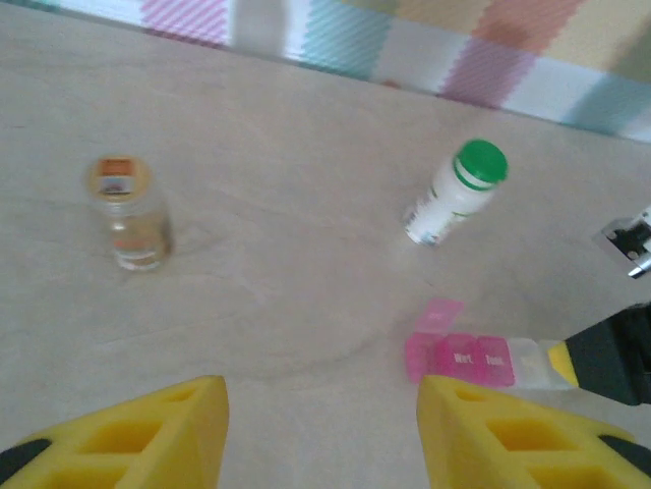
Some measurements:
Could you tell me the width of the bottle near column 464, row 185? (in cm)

4.5cm

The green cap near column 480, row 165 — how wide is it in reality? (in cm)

3.9cm

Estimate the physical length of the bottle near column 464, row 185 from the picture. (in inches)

4.4in

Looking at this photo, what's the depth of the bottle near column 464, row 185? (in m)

0.309m

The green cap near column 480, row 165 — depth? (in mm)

302mm

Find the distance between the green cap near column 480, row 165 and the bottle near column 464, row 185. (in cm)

1.9cm

